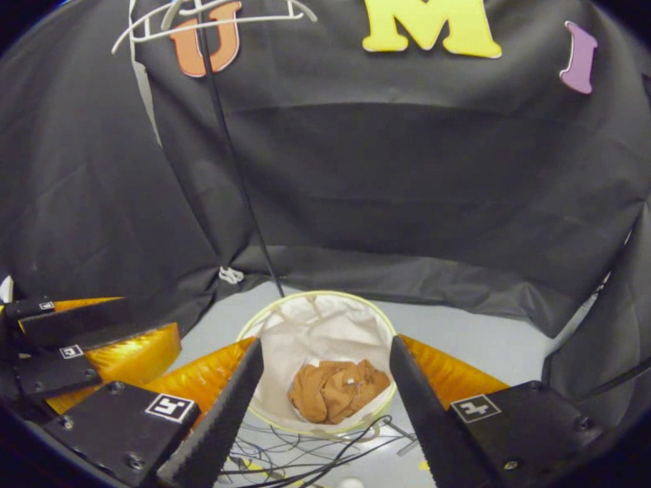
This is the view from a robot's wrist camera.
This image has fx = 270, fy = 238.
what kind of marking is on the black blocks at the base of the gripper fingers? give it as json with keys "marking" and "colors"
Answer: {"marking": "square fiducial-style tag", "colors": ["black", "white"]}
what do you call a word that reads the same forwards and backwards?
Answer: it's called a palindrome, like "level".
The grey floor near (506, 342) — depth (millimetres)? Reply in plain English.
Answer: Estimated at 701 mm.
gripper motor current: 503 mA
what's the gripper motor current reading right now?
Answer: it's 503 mA
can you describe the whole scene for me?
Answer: a gripper with black and orange fingers is reaching toward a round, pale-lined basket with some brown cloth inside. black fabric hangs all around like a backdrop, with big colorful letters on it. some dark cables lie on the grey floor near the basket.
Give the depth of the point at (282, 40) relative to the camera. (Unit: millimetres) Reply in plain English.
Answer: It's about 466 mm away.
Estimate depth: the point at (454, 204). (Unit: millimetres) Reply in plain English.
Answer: The camera is 711 mm from the point at (454, 204).
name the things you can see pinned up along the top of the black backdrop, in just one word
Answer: letters
